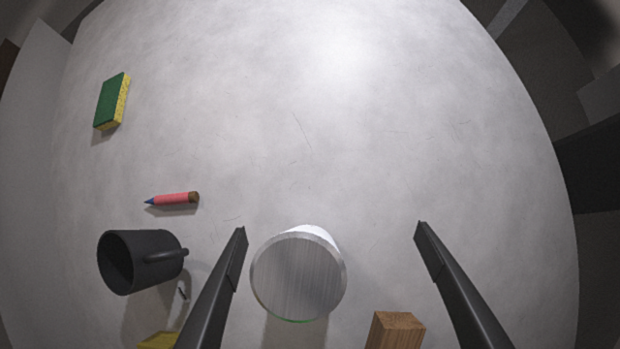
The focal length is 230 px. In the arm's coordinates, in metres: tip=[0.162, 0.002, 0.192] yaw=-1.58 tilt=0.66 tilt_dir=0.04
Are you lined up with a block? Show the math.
Block: at (395, 331)
Spot straight below the gripper: (326, 223)
Gap right in the picture ≈ 0.070 m
Gap up in the picture ≈ -0.116 m
Picture right, in the arm's axes = (cos(yaw), sin(yaw)) = (cos(-1.58), sin(-1.58)) = (-0.009, -1.000)
Picture up, in the arm's axes = (-sin(yaw), cos(yaw)) = (1.000, -0.009)
Move = gap right × picture right + gap up × picture up = 0.070 × (-0.009, -1.000) + (-0.116) × (1.000, -0.009) = (-0.117, -0.069) m
New position = tip + move = (0.162, 0.002) + (-0.117, -0.069) = (0.045, -0.067) m
Distance to move = √((-0.117)² + (-0.069)²) = 0.136 m
Lined up (within 0.02 m)? 0.136 ≥ 0.02, so no
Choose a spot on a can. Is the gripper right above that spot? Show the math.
Can: at (298, 274)
Spot straight below the gripper: (326, 223)
Gap right in the picture ≈ -0.021 m
Gap up in the picture ≈ -0.029 m
Picture right, in the arm's axes = (cos(yaw), sin(yaw)) = (cos(-1.58), sin(-1.58)) = (-0.009, -1.000)
Picture up, in the arm's axes = (-sin(yaw), cos(yaw)) = (1.000, -0.009)
Move = gap right × picture right + gap up × picture up = -0.021 × (-0.009, -1.000) + (-0.029) × (1.000, -0.009) = (-0.029, 0.021) m
New position = tip + move = (0.162, 0.002) + (-0.029, 0.021) = (0.133, 0.023) m
Distance to move = √((-0.029)² + 0.021²) = 0.036 m
Lined up (within 0.02 m)? 0.036 ≥ 0.02, so no
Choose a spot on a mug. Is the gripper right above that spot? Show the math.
Mug: at (139, 246)
Spot straight below the gripper: (326, 223)
Gap right in the picture ≈ -0.195 m
Gap up in the picture ≈ -0.029 m
Picture right, in the arm's axes = (cos(yaw), sin(yaw)) = (cos(-1.58), sin(-1.58)) = (-0.009, -1.000)
Picture up, in the arm's axes = (-sin(yaw), cos(yaw)) = (1.000, -0.009)
Move = gap right × picture right + gap up × picture up = -0.195 × (-0.009, -1.000) + (-0.029) × (1.000, -0.009) = (-0.027, 0.195) m
New position = tip + move = (0.162, 0.002) + (-0.027, 0.195) = (0.135, 0.197) m
Distance to move = √((-0.027)² + 0.195²) = 0.197 m
Lined up (within 0.02 m)? 0.197 ≥ 0.02, so no
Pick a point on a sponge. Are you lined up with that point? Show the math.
Sponge: at (111, 102)
Spot straight below the gripper: (326, 223)
Gap right in the picture ≈ -0.364 m
Gap up in the picture ≈ 0.192 m
Picture right, in the arm's axes = (cos(yaw), sin(yaw)) = (cos(-1.58), sin(-1.58)) = (-0.009, -1.000)
Picture up, in the arm's axes = (-sin(yaw), cos(yaw)) = (1.000, -0.009)
Move = gap right × picture right + gap up × picture up = -0.364 × (-0.009, -1.000) + 0.192 × (1.000, -0.009) = (0.195, 0.362) m
New position = tip + move = (0.162, 0.002) + (0.195, 0.362) = (0.357, 0.364) m
Distance to move = √(0.195² + 0.362²) = 0.411 m
Lined up (within 0.02 m)? 0.411 ≥ 0.02, so no
